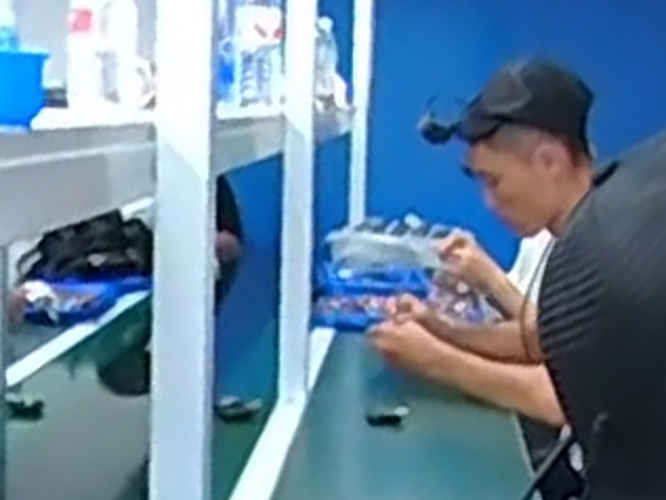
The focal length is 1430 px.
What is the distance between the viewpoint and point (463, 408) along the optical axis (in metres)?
2.133

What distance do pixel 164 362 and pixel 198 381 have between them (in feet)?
0.104

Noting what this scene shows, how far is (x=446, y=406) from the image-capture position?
2.137 m

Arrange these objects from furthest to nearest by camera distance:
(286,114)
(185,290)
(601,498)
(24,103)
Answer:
(286,114)
(185,290)
(24,103)
(601,498)

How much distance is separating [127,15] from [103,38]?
38 mm

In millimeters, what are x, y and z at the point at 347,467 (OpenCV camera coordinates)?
(25, 344, 2297)

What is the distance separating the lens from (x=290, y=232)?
2116 millimetres

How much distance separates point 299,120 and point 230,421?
45.2 cm

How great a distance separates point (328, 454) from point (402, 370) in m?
0.204

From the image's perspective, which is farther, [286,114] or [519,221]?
[519,221]

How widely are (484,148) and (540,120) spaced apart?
10.4cm

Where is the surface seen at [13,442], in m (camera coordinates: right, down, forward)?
(-0.483, 0.290, 2.242)

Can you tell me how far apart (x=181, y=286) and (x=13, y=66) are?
390 mm

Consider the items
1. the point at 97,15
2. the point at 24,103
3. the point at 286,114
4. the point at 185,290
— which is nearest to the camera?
the point at 24,103

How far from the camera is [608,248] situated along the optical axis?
634mm

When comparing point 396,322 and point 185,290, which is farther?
point 396,322

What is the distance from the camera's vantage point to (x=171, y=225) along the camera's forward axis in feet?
3.618

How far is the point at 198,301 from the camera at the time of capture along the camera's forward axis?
1.106 m

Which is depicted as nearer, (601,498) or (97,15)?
(601,498)

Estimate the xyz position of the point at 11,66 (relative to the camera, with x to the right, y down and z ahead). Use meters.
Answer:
(-0.163, -0.094, 0.736)

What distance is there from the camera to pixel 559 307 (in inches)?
25.81

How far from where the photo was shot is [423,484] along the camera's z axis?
7.116 feet

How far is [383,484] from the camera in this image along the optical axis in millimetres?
2211
